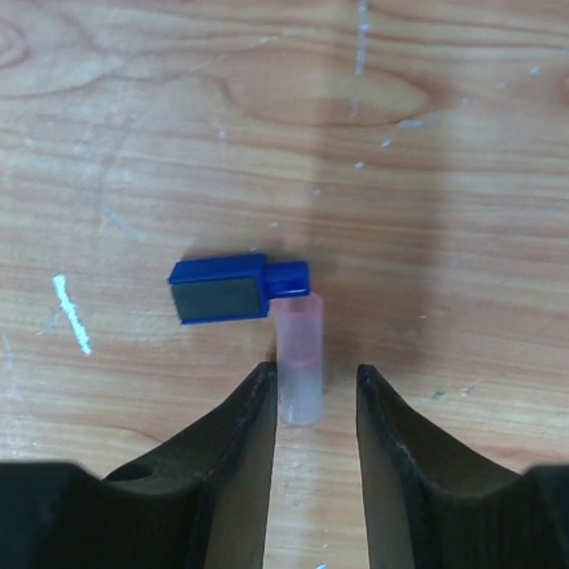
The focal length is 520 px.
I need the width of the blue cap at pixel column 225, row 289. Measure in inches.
0.6 in.
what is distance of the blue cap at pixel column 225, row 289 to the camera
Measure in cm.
12.4 cm.
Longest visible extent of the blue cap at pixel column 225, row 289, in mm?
33 mm.
